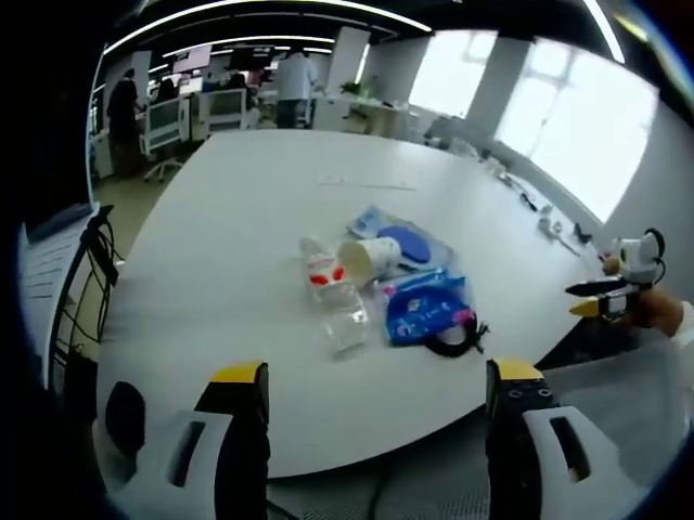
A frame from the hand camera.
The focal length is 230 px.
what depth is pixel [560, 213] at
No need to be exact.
124 centimetres.
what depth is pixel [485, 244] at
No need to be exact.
55 centimetres.
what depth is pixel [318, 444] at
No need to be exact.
19 centimetres.
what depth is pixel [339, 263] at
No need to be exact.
31 centimetres.
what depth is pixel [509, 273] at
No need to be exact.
48 centimetres.
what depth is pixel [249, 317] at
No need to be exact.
27 centimetres.
